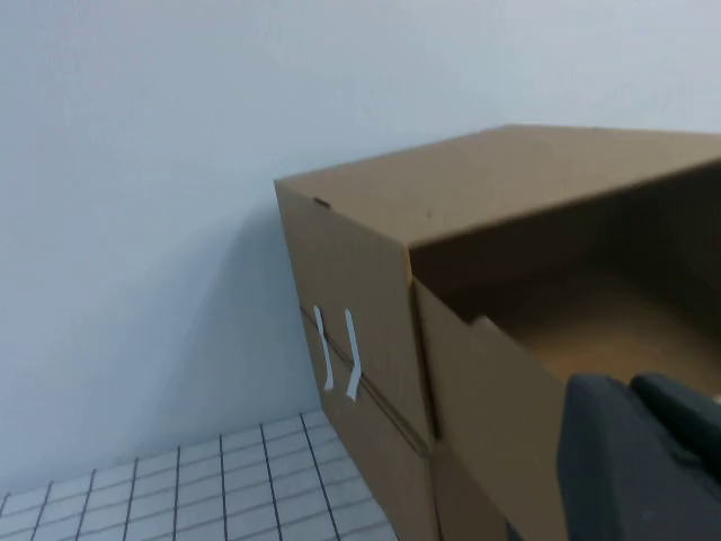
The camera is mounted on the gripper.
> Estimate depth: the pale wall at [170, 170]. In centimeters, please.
61.8 centimeters
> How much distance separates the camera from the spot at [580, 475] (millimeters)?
105 millimeters
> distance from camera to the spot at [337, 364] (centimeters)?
57.6 centimeters
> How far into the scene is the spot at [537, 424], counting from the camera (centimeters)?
27.9 centimeters
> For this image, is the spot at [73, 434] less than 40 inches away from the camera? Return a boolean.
true
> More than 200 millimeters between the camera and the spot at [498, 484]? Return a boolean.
true
